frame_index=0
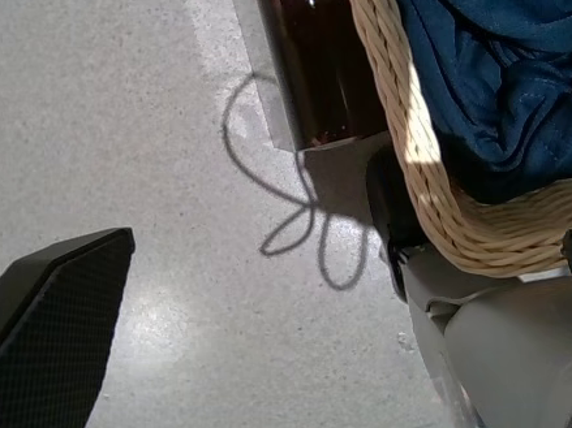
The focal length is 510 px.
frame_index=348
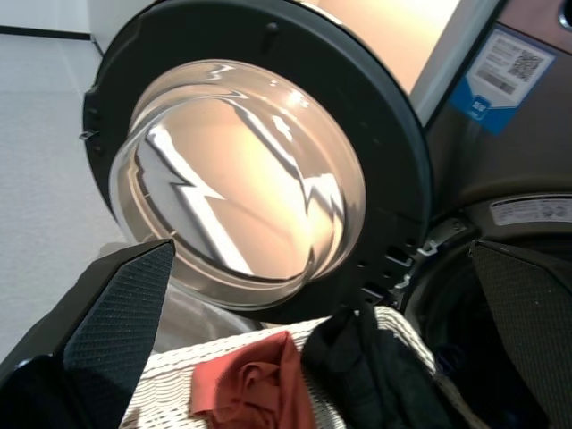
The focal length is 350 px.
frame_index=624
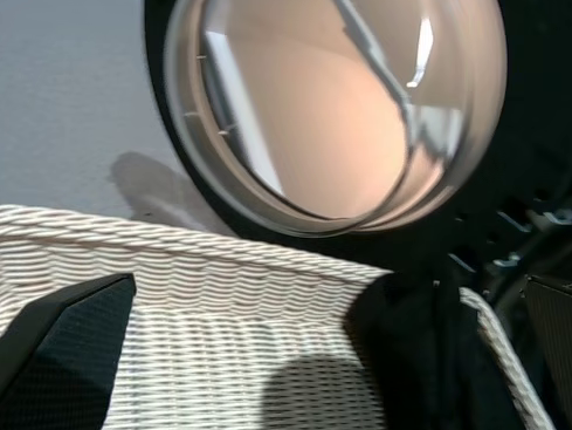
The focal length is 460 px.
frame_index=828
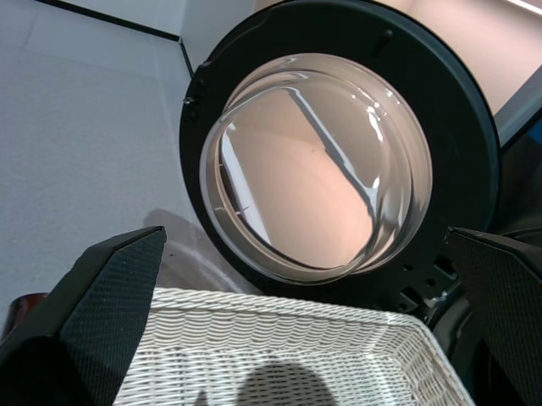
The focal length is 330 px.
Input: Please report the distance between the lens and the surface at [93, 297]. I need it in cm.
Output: 7.3cm
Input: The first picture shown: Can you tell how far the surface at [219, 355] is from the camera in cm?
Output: 57.5cm
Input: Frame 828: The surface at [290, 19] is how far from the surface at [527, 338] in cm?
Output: 35.6cm
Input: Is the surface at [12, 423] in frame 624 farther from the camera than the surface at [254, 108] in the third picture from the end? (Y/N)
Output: N
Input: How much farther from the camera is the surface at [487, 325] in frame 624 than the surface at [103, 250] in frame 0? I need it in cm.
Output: 31.4cm
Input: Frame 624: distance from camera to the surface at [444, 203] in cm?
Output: 40.1cm
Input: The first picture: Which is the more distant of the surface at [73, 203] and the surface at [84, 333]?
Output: the surface at [73, 203]
